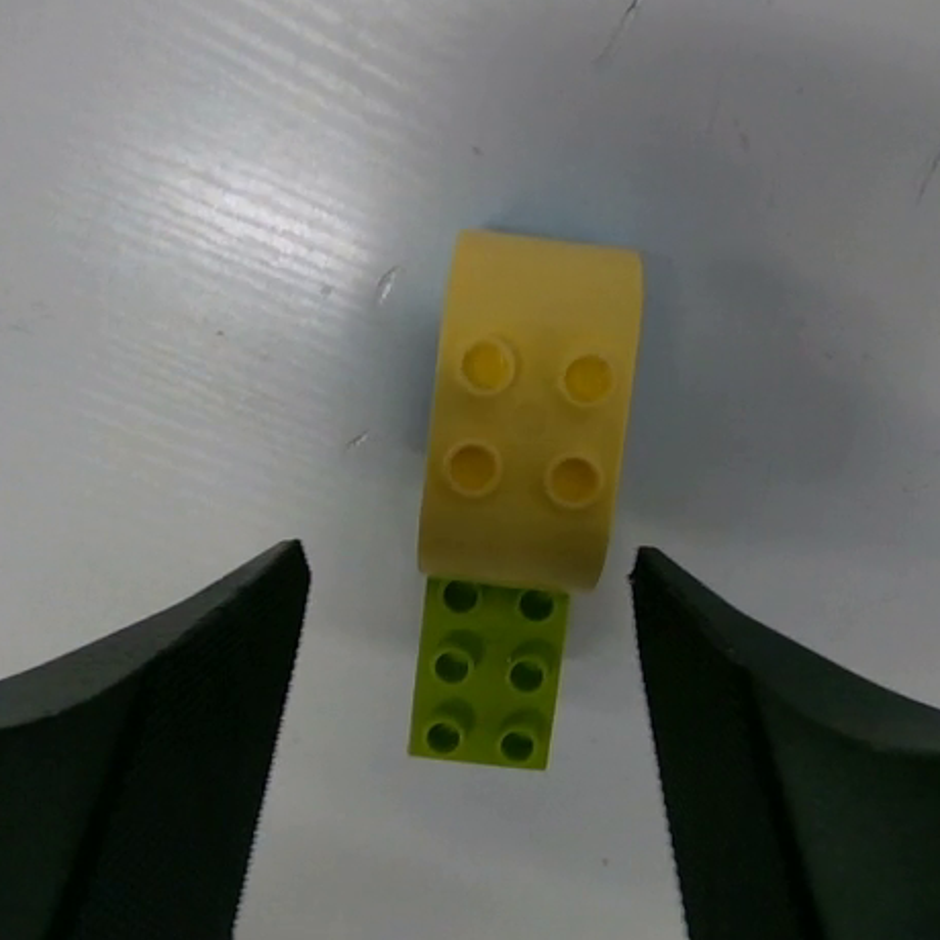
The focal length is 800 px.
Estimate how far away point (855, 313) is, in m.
0.17
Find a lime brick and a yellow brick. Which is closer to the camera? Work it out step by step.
Lime brick: at (491, 669), depth ≈ 17.1 cm
Yellow brick: at (526, 438), depth ≈ 12.8 cm
Depths: 12.8 < 17.1
Answer: yellow brick
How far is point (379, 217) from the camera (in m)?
0.16
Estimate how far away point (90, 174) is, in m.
0.16
